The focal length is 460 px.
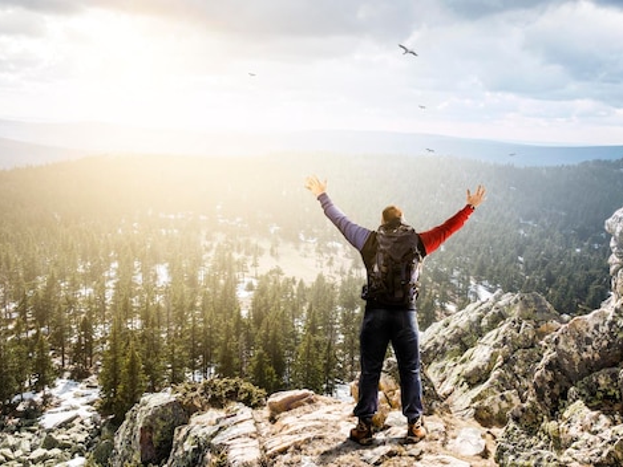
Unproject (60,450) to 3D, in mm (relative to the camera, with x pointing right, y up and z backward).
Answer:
(-27429, -23728, -49539)

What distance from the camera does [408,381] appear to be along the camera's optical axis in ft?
30.6

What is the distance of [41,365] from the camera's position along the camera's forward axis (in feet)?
224

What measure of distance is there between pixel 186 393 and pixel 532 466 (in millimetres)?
16586

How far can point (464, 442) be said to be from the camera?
11771mm

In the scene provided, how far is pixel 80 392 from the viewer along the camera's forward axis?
72114 millimetres

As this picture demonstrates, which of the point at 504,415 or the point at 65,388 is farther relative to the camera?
the point at 65,388

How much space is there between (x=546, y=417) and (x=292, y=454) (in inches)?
265

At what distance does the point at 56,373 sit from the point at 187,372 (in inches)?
846

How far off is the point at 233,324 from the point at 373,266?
72568mm

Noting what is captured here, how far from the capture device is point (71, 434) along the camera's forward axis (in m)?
55.7

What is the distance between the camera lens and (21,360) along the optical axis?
226 feet

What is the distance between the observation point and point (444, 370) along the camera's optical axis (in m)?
36.1

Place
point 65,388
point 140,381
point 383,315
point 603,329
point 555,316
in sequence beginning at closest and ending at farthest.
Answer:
point 383,315 < point 603,329 < point 555,316 < point 140,381 < point 65,388

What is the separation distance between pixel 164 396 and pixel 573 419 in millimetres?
18670

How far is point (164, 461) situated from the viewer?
21.8 metres

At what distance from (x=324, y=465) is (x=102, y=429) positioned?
176ft

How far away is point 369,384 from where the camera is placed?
9.56 m

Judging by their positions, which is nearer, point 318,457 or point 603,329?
point 318,457

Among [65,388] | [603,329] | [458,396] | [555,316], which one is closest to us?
[603,329]

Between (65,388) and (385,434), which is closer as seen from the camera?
(385,434)

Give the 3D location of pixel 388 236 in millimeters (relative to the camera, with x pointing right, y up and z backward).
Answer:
(1471, -66, -8803)

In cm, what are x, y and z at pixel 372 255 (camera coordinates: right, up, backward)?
(119, -43, -897)
